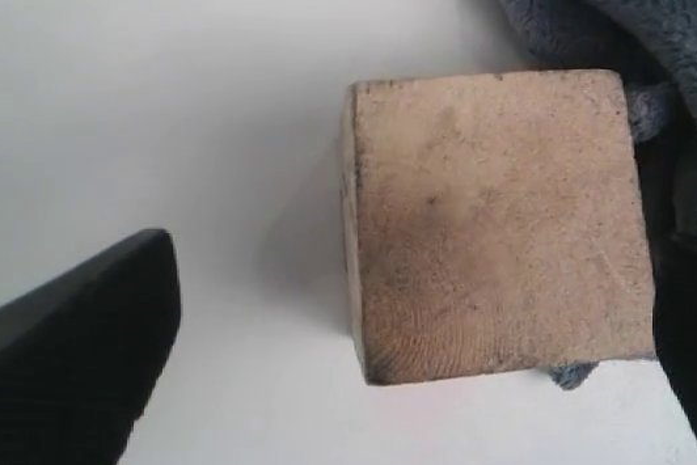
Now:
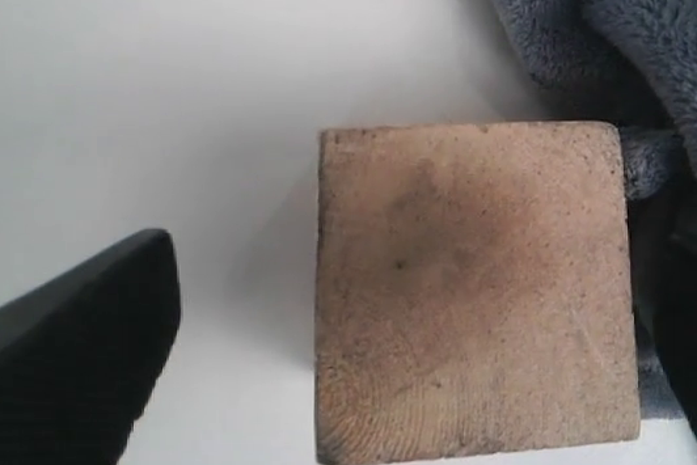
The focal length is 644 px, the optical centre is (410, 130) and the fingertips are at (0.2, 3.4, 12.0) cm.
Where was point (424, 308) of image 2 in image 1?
[457, 239]
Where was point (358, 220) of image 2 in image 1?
[391, 161]
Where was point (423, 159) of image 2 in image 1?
[447, 106]
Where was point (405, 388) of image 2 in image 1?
[444, 311]
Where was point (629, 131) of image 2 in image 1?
[628, 88]
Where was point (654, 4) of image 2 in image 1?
out of view
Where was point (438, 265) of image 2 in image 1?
[466, 200]
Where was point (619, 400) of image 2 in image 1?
[640, 317]
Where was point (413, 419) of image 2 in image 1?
[453, 339]
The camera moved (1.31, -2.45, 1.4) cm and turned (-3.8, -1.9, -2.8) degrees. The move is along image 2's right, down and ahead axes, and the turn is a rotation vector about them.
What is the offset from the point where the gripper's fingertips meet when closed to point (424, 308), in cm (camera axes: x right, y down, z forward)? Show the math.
Same point in image 1: (457, 239)
Lens distortion: small
Without the rotation = (457, 239) rotated by (3.8, 1.9, 2.8) degrees = (474, 198)
Shift in y = 198 − 308 = -110 px
Pixels from centre = 198 − 130 = 68 px
Depth = (focal length × move down − pixels from centre × move ahead) / shift = (644 × (-2.45) − 68 × 1.4) / (-110) = (-1577.8 − 95.2) / (-110) = -1673 / (-110) = 15.2 cm
Right of the camera = (x − centre x) × depth / focal length = (424 − 410) × 15.2 / 644 = 0.3 cm
Down from the camera = (y − centre y) × depth / focal length = (308 − 130) × 15.2 / 644 = 4.2 cm
Offset = (right, down, depth) − fingertips = (0.3, 4.2, 15.2) − (0.2, 3.4, 12.0) = (0.1, 0.8, 3.2) cm
If I closed now, would that point be between the fingertips? no
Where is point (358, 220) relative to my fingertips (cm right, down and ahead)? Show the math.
Same point in image 1: (391, 161)
Lens distortion: small
Without the rotation = (391, 161) rotated by (3.8, 1.9, 2.8) degrees = (412, 118)
Shift in y = 118 − 220 = -102 px
Pixels from centre = 118 − 130 = -12 px
Depth = (focal length × move down − pixels from centre × move ahead) / shift = (644 × (-2.45) − (-12) × 1.4) / (-102) = (-1577.8 − (-16.8)) / (-102) = -1561 / (-102) = 15.3 cm
Right of the camera = (x − centre x) × depth / focal length = (358 − 410) × 15.3 / 644 = -1.2 cm
Down from the camera = (y − centre y) × depth / focal length = (220 − 130) × 15.3 / 644 = 2.1 cm
Offset = (right, down, depth) − fingertips = (-1.2, 2.1, 15.3) − (0.2, 3.4, 12.0) = (-1.4, -1.3, 3.3) cm
If I closed now, would that point be between the fingertips? no
